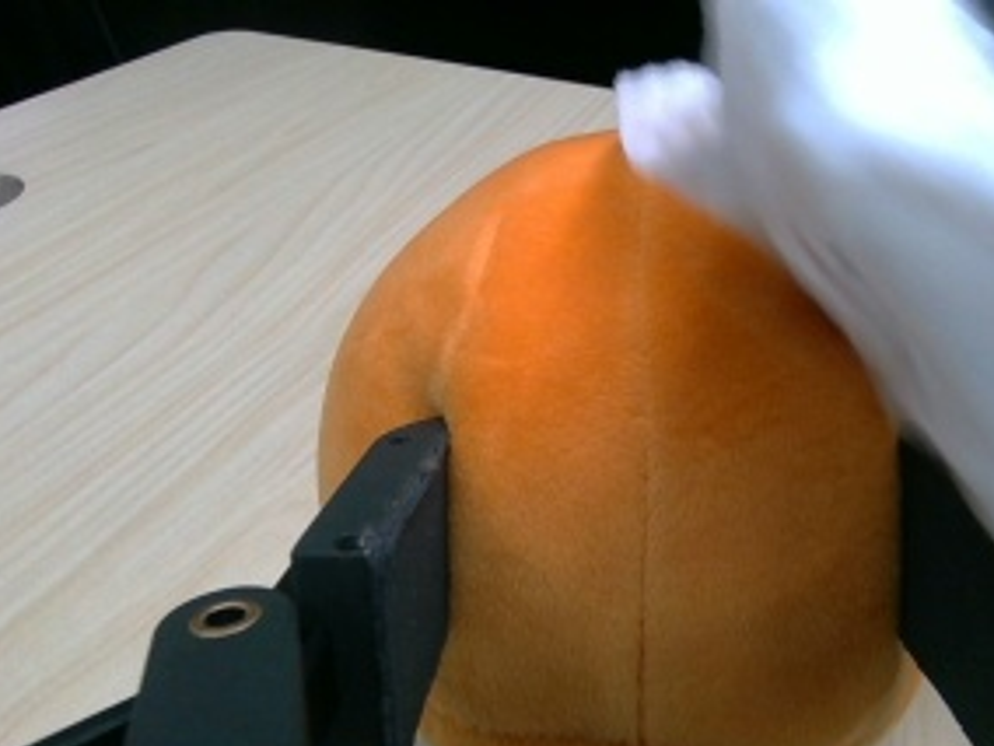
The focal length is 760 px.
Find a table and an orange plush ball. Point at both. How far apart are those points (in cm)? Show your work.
Table: at (82, 390), depth ≈ 25.0 cm
Orange plush ball: at (645, 509), depth ≈ 8.3 cm
Difference in the image plane ≈ 17.8 cm
Depth difference = 25.0 - 8.3 = 16.7 cm
Distance = √(difference in the image plane² + depth difference²) = √(17.8² + 16.7²) = 24.4 cm
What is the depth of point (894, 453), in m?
0.087
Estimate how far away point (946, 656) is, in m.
0.079
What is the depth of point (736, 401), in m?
0.084
